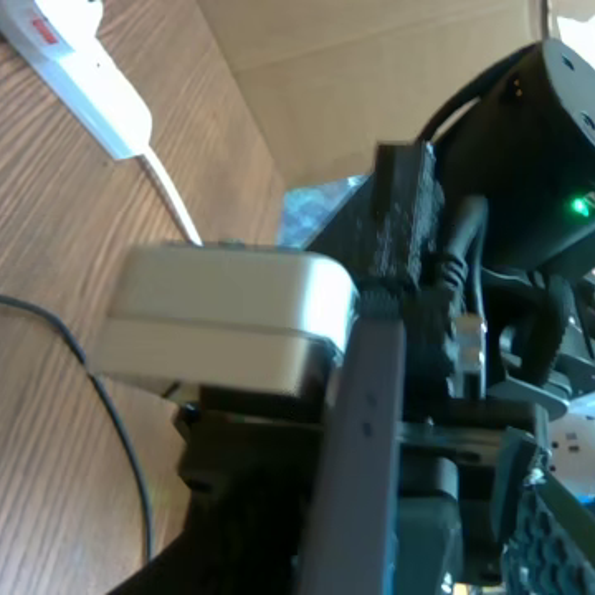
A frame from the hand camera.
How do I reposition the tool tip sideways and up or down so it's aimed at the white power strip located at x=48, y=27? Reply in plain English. About 8.9 inches left and 3.1 inches up.
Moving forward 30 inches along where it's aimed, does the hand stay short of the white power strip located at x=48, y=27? No.
